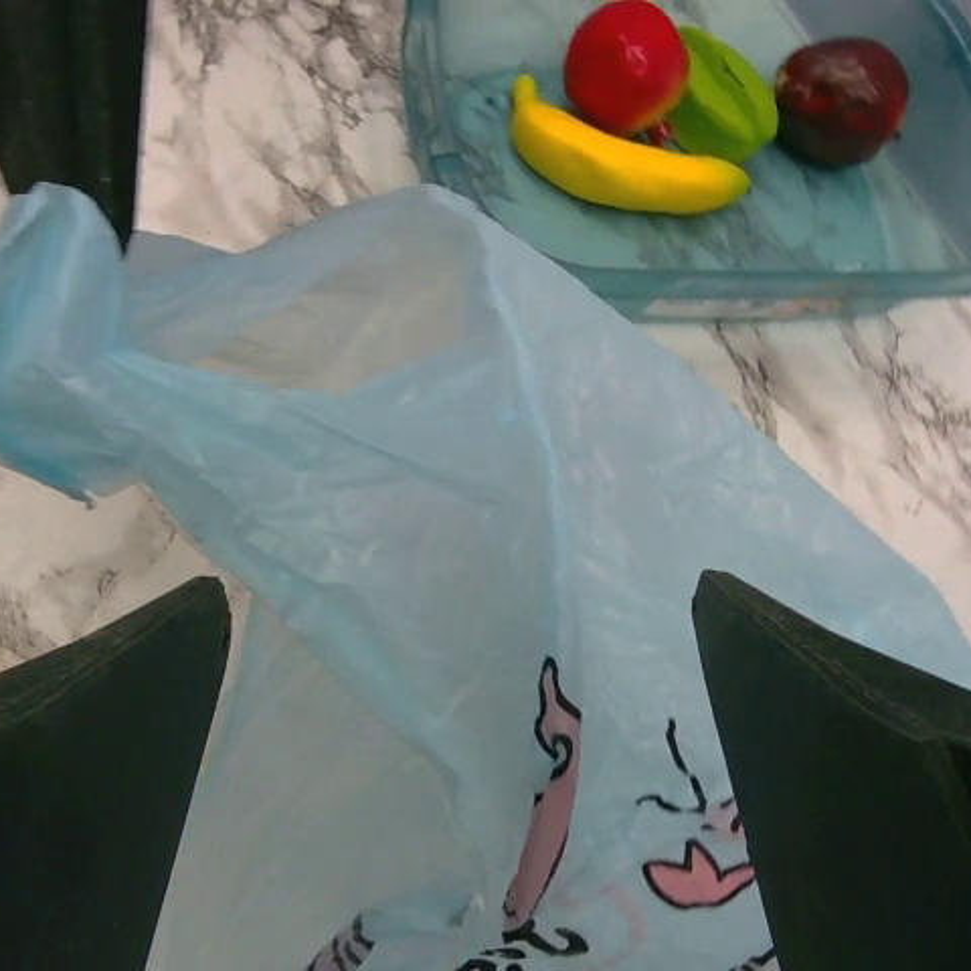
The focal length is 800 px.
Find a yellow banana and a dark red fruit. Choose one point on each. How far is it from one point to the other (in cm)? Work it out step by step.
Yellow banana: pixel (603, 170), depth: about 46.4 cm
Dark red fruit: pixel (838, 90), depth: about 49.2 cm
Difference in the image plane: about 16.4 cm
Depth difference = 49.2 - 46.4 = 2.8 cm
Total distance = sqrt(difference in the image plane^2 + depth difference^2) = sqrt(16.4^2 + 2.8^2) = 16.6 cm
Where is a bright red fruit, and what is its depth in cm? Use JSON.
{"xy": [628, 55], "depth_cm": 45.2}
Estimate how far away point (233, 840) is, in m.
0.342
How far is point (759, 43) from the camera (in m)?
0.577
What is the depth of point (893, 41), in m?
0.536
